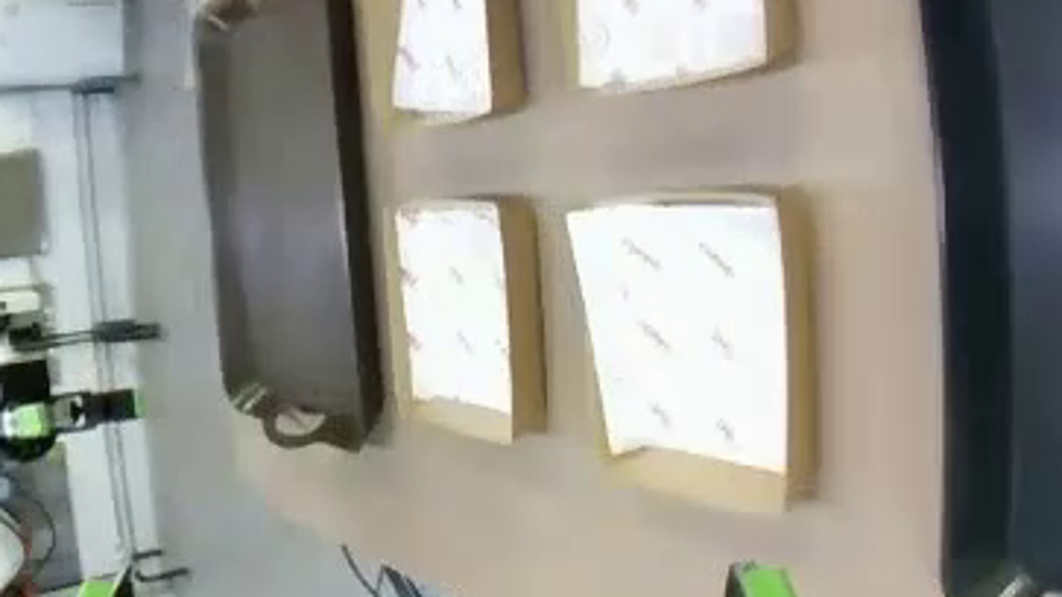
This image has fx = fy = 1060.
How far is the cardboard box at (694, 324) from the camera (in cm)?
51.1
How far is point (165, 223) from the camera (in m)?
3.62
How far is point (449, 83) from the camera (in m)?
0.64
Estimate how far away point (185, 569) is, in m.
3.96
